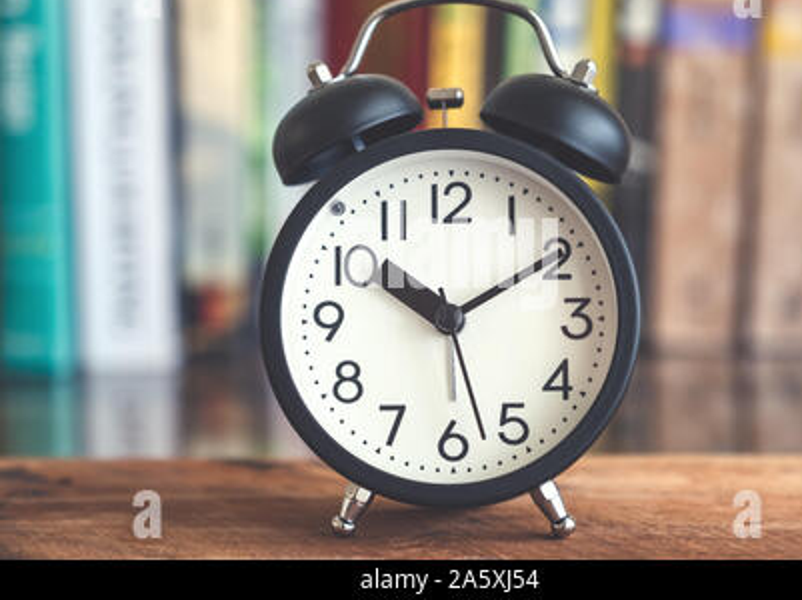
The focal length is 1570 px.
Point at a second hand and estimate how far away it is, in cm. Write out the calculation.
Position in the image: (467, 381)
Edge pixels: (441, 291), (485, 439)
Size in the image = √((485 - 441)² + (439 - 291)²) = 154 px
Actual size ≈ 4.3 cm
Depth = focal length · actual size / size in the image = 1570 · 4.3 / 154 = 43.8 cm
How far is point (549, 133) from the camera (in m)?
0.424
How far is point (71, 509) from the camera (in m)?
0.454
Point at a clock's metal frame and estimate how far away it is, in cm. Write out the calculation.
Position in the image: (565, 445)
Edge pixels: (413, 501), (489, 133)
Size in the image = √((489 - 413)² + (501 - 133)²) = 376 px
Actual size ≈ 10.2 cm
Depth = focal length · actual size / size in the image = 1570 · 10.2 / 376 = 42.6 cm
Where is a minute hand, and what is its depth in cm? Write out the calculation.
Position in the image: (511, 283)
Edge pixels: (463, 311), (559, 253)
Size in the image = √((559 - 463)² + (311 - 253)²) = 112 px
Actual size ≈ 3.1 cm
Depth = focal length · actual size / size in the image = 1570 · 3.1 / 112 = 43.5 cm
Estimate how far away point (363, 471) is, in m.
0.430
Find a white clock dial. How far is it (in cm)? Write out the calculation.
Position in the image: (497, 339)
Edge pixels: (301, 391), (597, 243)
Size in the image = √((597 - 301)² + (391 - 243)²) = 331 px
Actual size ≈ 9.2 cm
Depth = focal length · actual size / size in the image = 1570 · 9.2 / 331 = 43.6 cm
